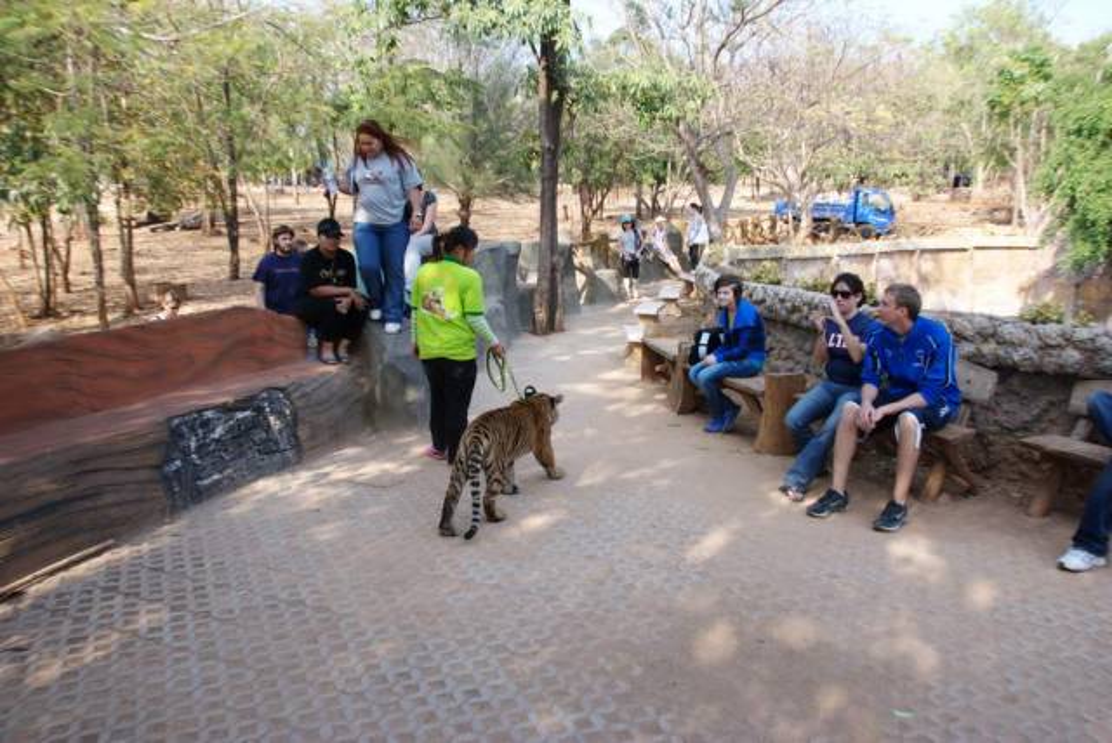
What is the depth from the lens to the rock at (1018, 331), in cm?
500.0
